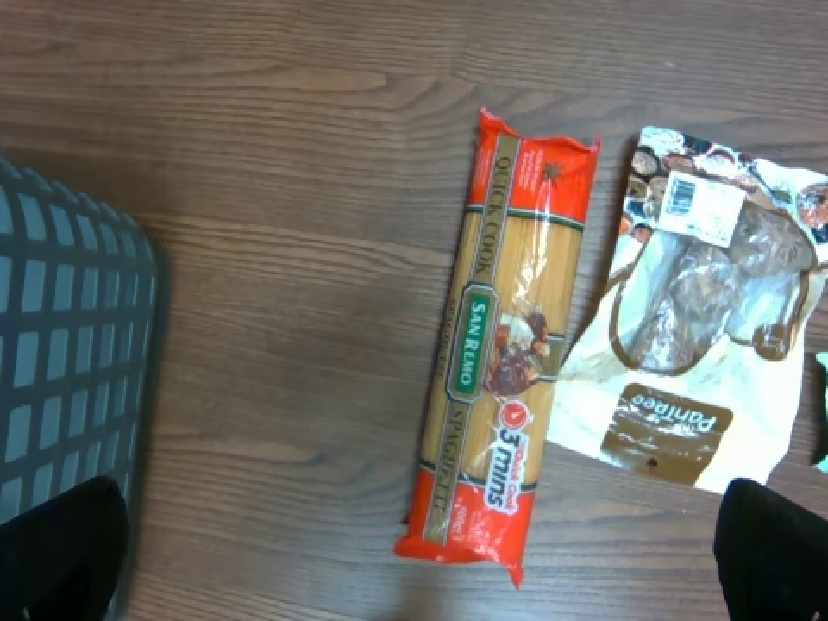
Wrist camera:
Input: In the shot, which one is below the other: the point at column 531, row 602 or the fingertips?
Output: the point at column 531, row 602
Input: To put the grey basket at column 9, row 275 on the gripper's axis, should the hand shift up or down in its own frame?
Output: down
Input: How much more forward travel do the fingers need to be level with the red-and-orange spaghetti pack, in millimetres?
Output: 249 millimetres
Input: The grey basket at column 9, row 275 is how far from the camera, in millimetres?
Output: 243 millimetres
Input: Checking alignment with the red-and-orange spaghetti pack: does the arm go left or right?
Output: right
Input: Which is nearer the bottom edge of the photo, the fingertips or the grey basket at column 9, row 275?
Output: the fingertips
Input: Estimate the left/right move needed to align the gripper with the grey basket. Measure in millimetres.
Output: 177 millimetres to the left
